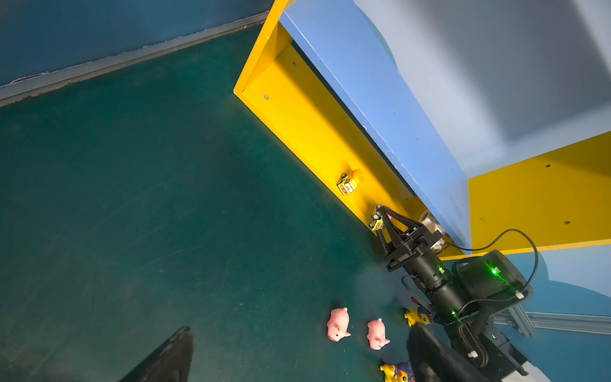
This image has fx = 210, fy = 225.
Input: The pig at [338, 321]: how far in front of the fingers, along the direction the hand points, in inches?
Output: 6.3 inches
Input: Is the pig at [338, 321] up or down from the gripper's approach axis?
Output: down
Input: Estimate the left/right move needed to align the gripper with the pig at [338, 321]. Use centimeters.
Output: 5.8 centimeters right
